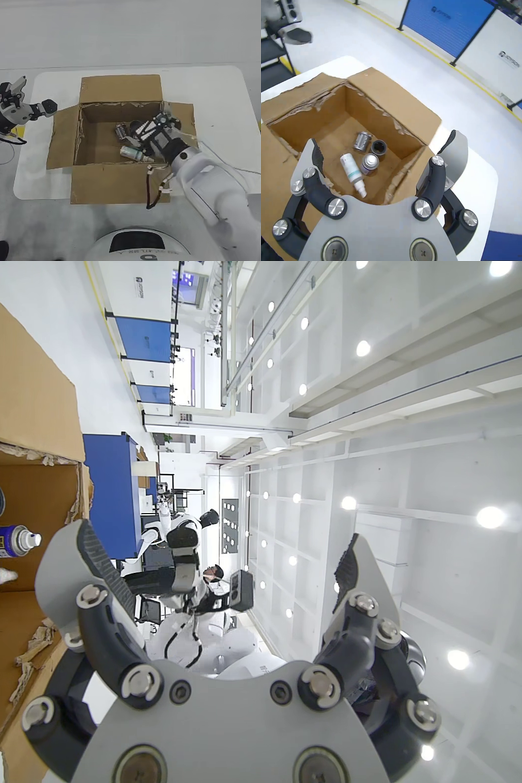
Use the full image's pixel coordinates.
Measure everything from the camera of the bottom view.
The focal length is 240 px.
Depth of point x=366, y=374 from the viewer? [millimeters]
5817 mm

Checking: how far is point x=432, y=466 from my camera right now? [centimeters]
566.4 cm

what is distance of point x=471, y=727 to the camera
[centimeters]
422.5 cm

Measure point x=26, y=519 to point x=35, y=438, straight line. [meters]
0.211 m

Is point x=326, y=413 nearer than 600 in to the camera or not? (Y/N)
Y

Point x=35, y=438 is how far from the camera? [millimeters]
218 mm

